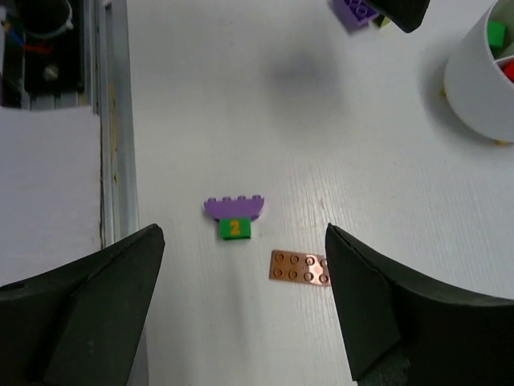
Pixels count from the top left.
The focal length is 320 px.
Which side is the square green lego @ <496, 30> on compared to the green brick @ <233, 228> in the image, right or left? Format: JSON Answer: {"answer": "right"}
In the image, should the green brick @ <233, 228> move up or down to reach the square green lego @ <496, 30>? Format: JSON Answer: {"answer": "up"}
